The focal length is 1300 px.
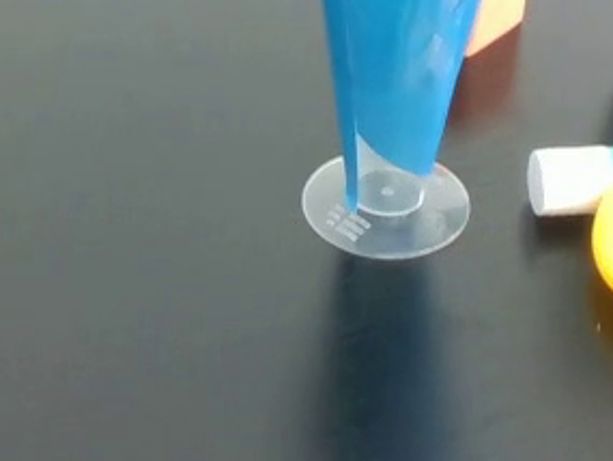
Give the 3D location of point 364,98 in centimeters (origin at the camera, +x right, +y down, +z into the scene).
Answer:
(1.7, -3.8, 37.4)

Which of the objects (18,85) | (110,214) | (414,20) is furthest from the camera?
(18,85)

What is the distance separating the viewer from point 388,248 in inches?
15.58

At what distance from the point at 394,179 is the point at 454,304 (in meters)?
0.043

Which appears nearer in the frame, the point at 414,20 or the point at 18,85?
the point at 414,20

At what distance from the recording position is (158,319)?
0.370 meters

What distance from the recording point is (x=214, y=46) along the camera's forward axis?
49.1 cm

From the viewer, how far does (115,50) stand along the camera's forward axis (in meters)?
0.486

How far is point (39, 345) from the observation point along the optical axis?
36.0 centimetres

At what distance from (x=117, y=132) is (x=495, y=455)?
0.179 meters

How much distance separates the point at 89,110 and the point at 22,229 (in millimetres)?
68

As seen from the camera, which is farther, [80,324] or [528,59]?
[528,59]

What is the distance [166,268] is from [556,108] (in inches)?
6.21

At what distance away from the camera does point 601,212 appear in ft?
1.281

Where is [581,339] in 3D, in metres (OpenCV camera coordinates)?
(0.076, 0.030, 0.369)

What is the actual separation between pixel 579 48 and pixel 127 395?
0.239 meters

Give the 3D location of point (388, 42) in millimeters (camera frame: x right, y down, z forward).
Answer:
(22, -51, 356)

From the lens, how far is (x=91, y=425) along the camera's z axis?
33.8cm

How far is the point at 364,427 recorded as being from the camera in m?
0.341

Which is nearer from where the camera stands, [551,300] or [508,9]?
[551,300]

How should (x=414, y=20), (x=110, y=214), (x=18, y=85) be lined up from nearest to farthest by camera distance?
(x=414, y=20)
(x=110, y=214)
(x=18, y=85)

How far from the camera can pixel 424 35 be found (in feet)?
1.163

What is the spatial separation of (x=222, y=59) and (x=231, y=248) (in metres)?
0.111
